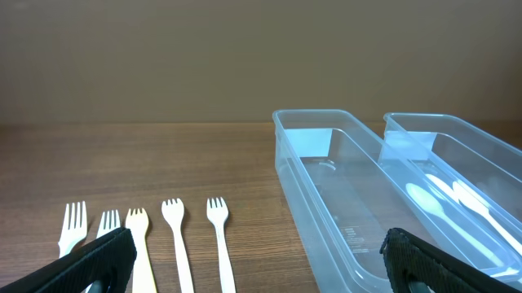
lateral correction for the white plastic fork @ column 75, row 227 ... left
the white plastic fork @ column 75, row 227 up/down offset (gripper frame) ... down by 16.1 cm
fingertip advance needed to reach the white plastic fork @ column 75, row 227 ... 17.8 cm
